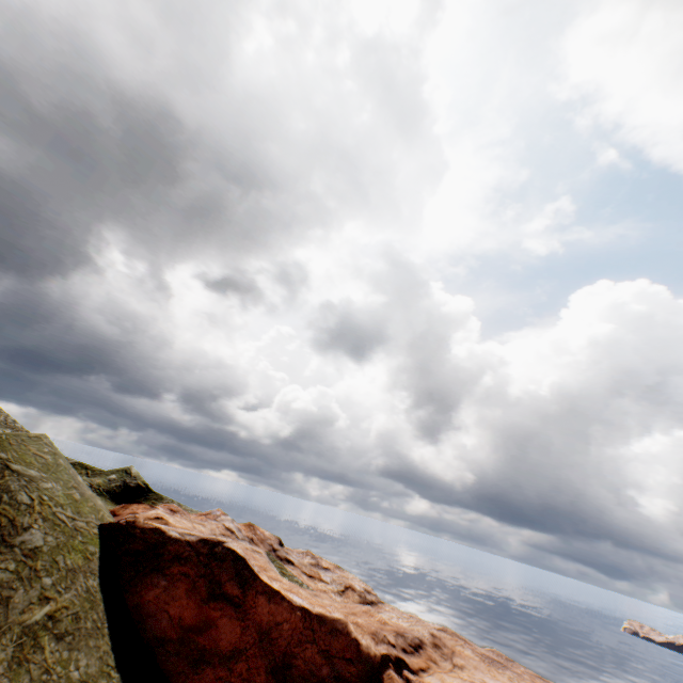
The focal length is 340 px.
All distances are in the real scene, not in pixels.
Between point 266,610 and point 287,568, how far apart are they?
60.1ft

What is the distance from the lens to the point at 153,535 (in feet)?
85.9

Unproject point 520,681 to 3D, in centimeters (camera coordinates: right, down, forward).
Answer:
(1929, 3667, 3684)

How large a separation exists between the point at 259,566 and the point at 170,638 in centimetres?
868

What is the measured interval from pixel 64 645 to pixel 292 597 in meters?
14.3

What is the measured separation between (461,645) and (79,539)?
4102 centimetres

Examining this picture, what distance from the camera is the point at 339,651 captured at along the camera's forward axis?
88.7ft

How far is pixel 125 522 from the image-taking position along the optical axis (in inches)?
1040

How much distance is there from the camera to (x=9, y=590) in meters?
17.9

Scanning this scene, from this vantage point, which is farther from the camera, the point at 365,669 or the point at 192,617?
the point at 365,669

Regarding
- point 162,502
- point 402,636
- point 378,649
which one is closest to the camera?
point 378,649

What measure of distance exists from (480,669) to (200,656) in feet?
99.0

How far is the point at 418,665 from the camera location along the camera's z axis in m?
31.8

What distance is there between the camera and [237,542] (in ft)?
119

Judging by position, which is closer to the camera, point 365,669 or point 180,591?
point 180,591

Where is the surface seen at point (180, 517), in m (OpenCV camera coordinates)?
(-15.80, 17.27, 33.59)

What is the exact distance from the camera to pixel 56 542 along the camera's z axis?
71.2 ft

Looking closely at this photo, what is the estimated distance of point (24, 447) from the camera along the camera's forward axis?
2600 cm

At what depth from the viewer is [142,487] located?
45000mm

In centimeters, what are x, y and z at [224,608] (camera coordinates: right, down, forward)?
(-841, 1924, 2458)

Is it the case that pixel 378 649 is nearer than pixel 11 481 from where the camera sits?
No

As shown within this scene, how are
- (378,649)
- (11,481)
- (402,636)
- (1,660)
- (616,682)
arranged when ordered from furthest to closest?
(616,682) → (402,636) → (378,649) → (11,481) → (1,660)

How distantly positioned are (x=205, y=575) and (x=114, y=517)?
1066cm
